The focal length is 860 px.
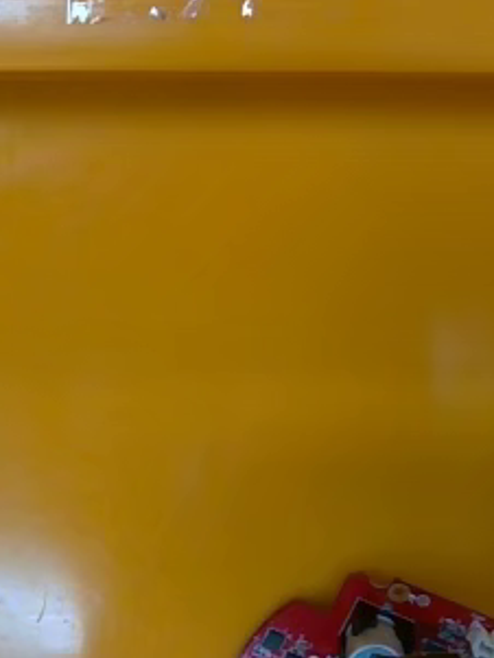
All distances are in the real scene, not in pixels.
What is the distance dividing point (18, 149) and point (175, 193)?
40 mm

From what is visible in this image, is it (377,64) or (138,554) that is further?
(138,554)

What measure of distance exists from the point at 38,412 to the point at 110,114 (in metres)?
0.082

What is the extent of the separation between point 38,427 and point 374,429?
9.1 cm

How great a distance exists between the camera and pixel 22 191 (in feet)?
0.687

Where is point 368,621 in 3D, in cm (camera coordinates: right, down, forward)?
(3.3, 8.1, 24.5)

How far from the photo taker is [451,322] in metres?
0.228

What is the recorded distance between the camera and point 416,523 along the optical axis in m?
0.247

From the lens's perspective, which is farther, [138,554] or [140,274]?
[138,554]

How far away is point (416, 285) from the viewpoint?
0.224 metres

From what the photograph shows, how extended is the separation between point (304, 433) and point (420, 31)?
122 millimetres

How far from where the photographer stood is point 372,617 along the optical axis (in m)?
0.246

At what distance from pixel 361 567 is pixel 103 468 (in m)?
0.079

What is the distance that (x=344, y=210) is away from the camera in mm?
216

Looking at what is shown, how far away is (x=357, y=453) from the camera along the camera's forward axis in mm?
239

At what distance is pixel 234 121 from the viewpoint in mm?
207

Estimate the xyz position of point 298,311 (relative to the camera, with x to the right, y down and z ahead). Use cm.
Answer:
(1.3, -0.5, 22.4)

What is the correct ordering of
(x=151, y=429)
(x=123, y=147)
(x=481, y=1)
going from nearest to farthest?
(x=481, y=1) < (x=123, y=147) < (x=151, y=429)

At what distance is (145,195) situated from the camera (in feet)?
0.695

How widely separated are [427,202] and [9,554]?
150 millimetres

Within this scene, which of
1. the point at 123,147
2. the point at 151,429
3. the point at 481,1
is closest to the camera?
the point at 481,1

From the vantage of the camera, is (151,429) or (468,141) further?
(151,429)

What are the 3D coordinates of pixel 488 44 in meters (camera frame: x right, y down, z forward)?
(0.040, -0.048, 0.144)
